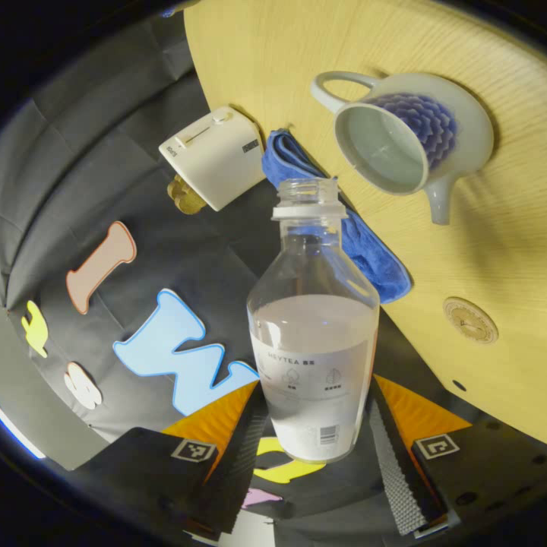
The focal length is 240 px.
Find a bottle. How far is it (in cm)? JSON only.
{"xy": [313, 301], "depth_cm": 9.6}
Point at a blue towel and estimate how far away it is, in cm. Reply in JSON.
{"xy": [286, 164], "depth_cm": 30.2}
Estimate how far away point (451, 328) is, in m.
0.363
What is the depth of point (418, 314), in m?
0.440
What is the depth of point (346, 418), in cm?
11.0
